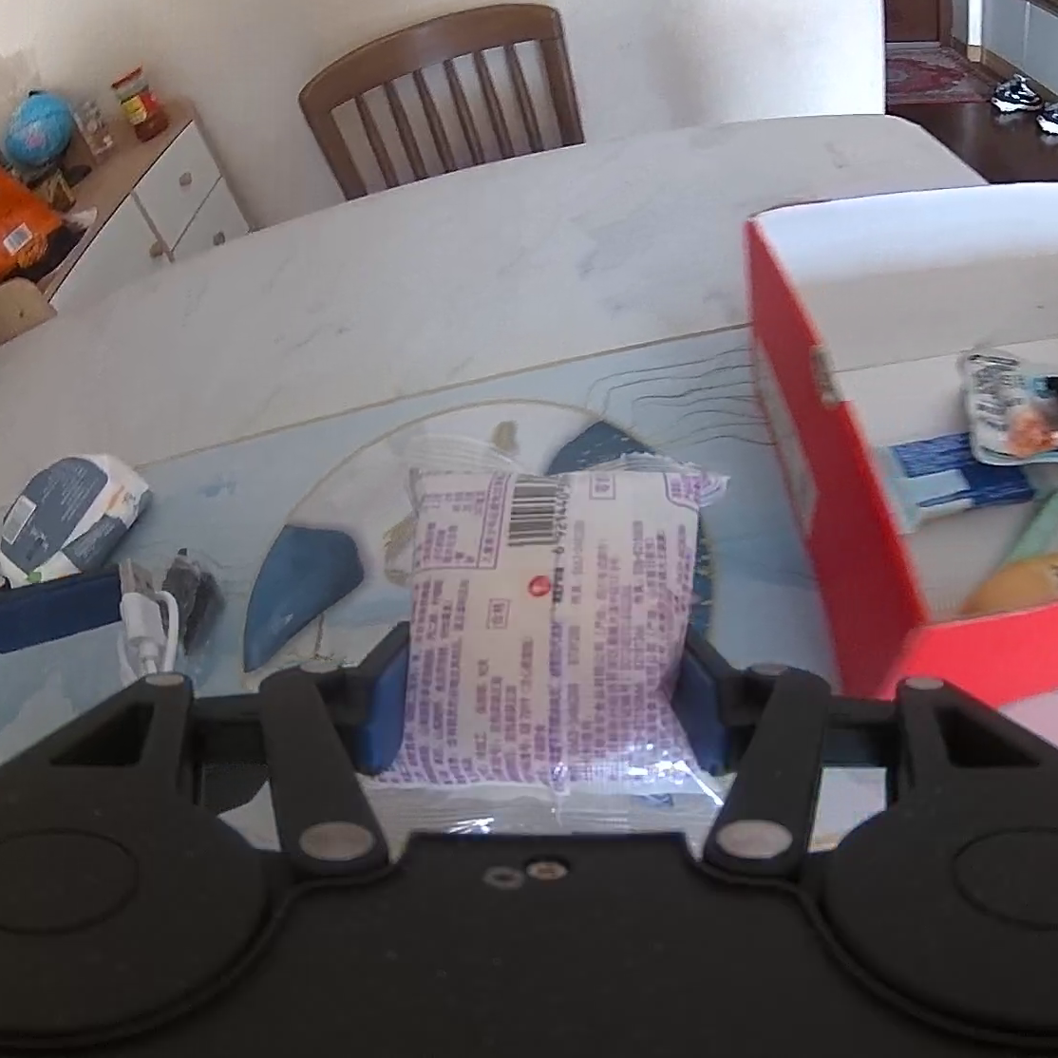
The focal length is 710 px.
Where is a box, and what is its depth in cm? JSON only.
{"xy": [867, 296], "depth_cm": 33.0}
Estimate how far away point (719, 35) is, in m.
1.068
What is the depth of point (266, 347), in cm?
52.0
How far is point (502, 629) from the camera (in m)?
0.127
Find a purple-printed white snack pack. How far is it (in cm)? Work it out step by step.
Pixel: (551, 593)
Edge pixels: (413, 615), (682, 637)
Span in pixels = √((682 - 413)² + (637 - 615)²) = 270 px
Physical span ≈ 5.0 cm
Distance = focal length · physical span / span in pixels = 710 · 5.0 / 270 = 13.1 cm
